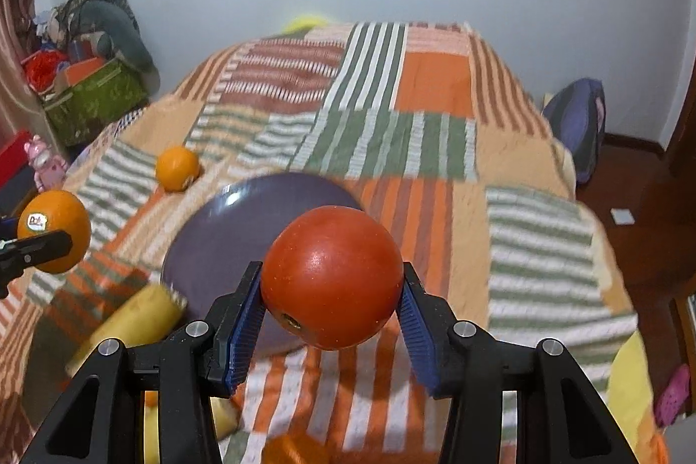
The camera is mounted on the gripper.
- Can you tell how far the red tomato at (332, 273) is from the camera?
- That's 8.5 centimetres.
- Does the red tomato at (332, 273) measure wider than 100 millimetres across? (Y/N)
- N
